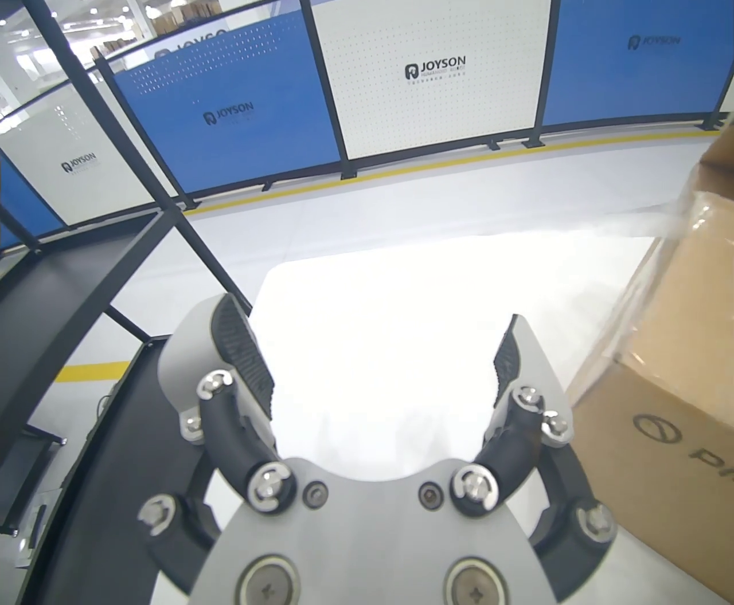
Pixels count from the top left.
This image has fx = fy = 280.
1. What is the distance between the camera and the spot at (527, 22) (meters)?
1.49 metres
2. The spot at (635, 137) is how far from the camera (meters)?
1.84 metres
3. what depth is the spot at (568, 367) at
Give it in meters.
0.27 metres
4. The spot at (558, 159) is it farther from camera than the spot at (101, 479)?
yep
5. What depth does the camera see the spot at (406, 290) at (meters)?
0.38 metres
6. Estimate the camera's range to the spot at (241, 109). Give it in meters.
1.84 metres
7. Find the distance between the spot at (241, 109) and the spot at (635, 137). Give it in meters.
2.86 metres
